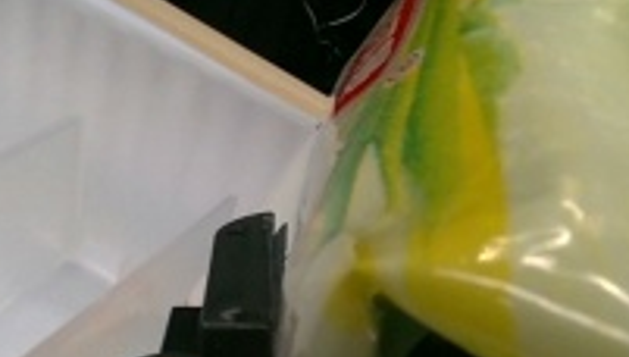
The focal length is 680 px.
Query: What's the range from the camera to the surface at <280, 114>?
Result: 18.6 cm
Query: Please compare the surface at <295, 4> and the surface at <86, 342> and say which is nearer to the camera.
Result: the surface at <86, 342>
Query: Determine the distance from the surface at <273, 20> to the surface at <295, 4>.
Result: 5.8 cm
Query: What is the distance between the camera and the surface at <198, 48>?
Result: 42.0 cm
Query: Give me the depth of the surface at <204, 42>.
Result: 42.3 cm
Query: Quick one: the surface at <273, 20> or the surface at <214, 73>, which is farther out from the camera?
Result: the surface at <273, 20>
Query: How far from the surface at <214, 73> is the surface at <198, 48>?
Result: 24.1 cm
